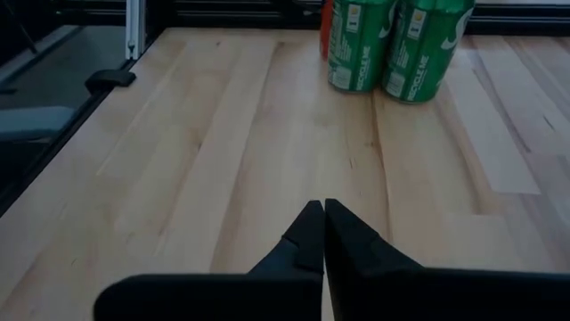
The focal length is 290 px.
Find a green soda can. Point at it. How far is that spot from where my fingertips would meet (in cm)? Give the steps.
Where the fingertips would meet: pixel (315, 211), depth ~ 10.9 cm
Green soda can: pixel (362, 17), depth ~ 28.0 cm
Ahead = object depth - fingertip depth = 28.0 - 10.9 = 17.1 cm
Right of the fingertips ~ 6.3 cm
Down from the fingertips ~ -15.9 cm
Straight-line distance = sqrt(ahead**2 + right**2 + down**2) = sqrt(17.1**2 + 6.3**2 + (-15.9)**2) = 24.2 cm
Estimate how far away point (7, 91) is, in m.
1.81
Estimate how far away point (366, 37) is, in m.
0.29
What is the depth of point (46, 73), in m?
1.93
